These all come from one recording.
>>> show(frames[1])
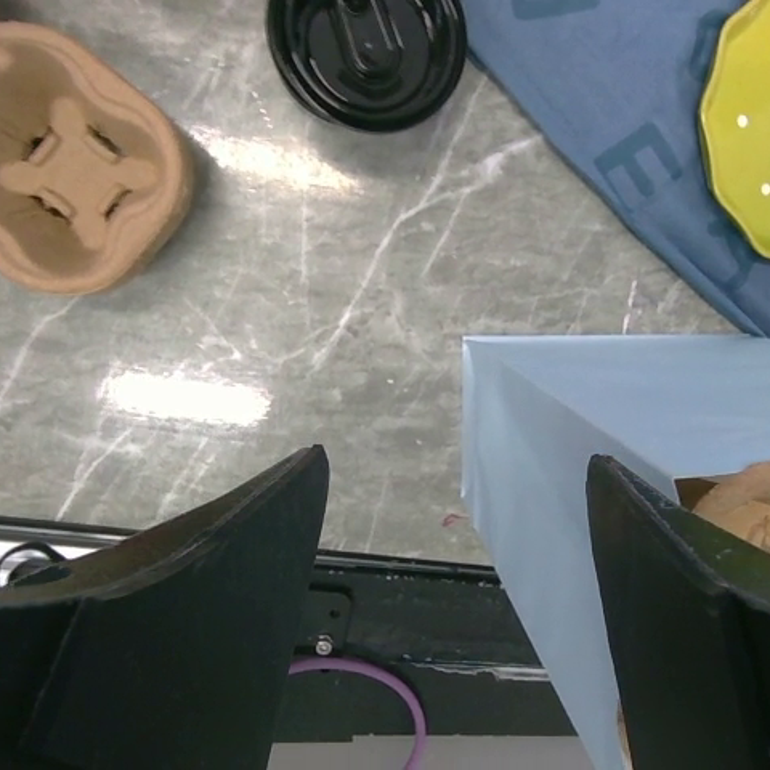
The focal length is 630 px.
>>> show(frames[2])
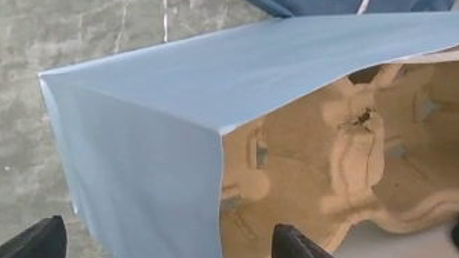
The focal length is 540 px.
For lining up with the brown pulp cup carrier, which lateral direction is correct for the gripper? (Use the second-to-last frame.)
left
